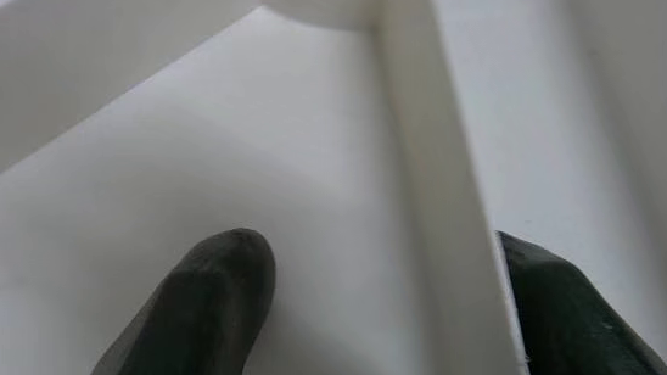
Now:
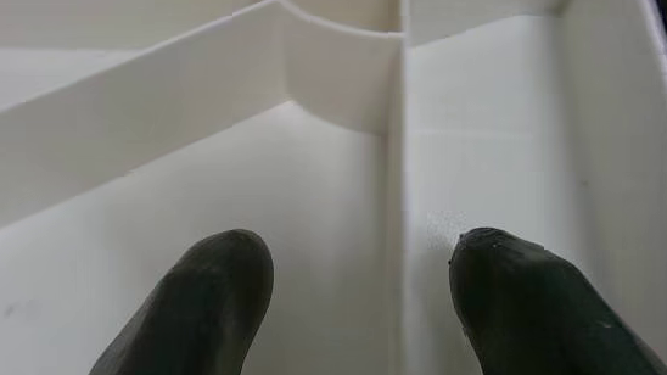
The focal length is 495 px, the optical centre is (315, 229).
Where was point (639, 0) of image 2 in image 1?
out of view
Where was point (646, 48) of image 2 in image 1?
out of view
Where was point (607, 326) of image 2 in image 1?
on the gripper
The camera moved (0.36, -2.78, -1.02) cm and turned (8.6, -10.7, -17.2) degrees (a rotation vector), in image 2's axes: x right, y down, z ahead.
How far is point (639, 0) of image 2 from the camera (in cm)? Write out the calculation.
In image 1: out of view, so can't triangulate
Estimated depth ≈ 11.6 cm
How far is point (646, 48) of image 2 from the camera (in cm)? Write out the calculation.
In image 1: out of view, so can't triangulate
Estimated depth ≈ 11.3 cm
